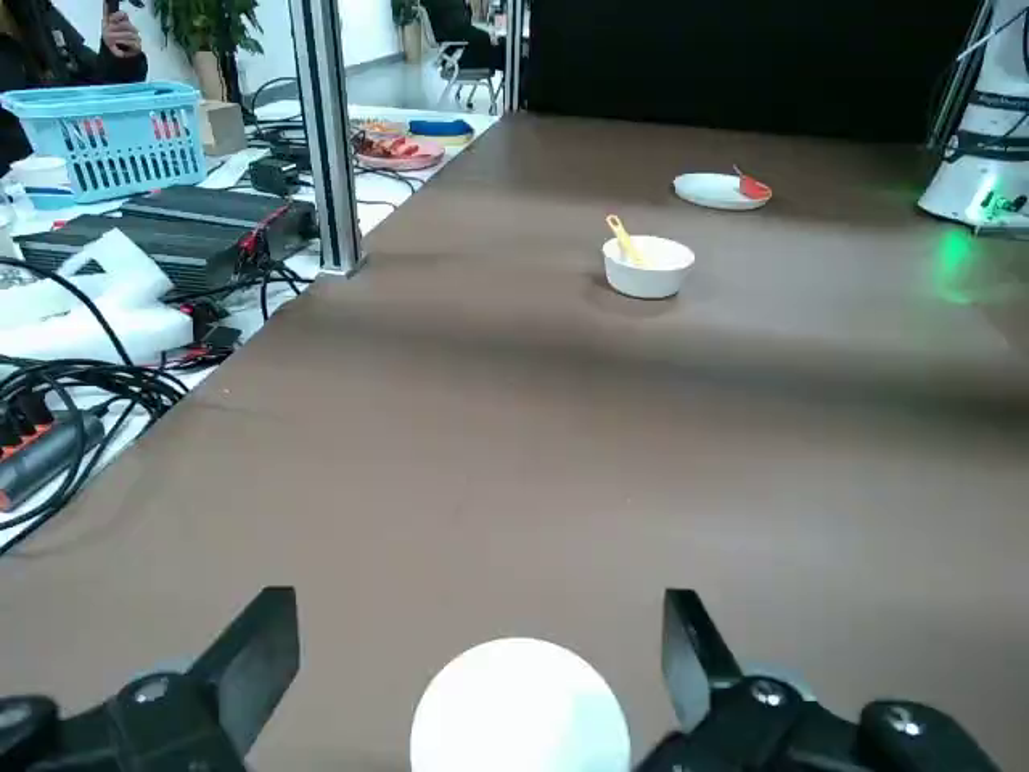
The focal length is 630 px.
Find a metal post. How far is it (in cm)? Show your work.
Position in the image: (333, 197)
Opposite edges: (308, 138), (348, 134)
Size in the image = √((348 − 308)² + (138 − 134)²) = 40 px
Physical size ≈ 4.8 cm
Depth = focal length × physical size / size in the image = 630 × 4.8 / 40 = 75.6 cm
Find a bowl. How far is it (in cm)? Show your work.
Position in the image: (655, 280)
Opposite edges: (605, 266), (687, 266)
Size in the image = 687 − 605 = 82 px
Physical size ≈ 10.3 cm
Depth = focal length × physical size / size in the image = 630 × 10.3 / 82 = 79.1 cm
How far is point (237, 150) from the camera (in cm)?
138.2
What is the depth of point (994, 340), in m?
0.74
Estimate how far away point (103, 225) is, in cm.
80.3
